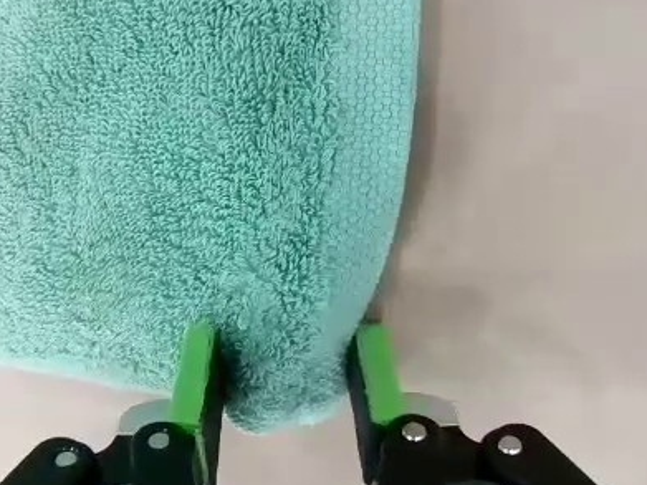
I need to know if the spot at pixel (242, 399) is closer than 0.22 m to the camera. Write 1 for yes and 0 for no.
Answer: 1
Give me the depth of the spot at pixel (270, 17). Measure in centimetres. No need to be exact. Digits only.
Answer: 12
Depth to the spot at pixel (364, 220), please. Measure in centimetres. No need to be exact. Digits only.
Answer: 14
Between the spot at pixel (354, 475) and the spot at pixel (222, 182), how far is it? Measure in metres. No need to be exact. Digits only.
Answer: 0.10
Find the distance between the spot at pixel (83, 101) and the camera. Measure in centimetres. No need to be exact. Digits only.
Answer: 14
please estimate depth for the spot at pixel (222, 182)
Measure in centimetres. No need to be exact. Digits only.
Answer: 14
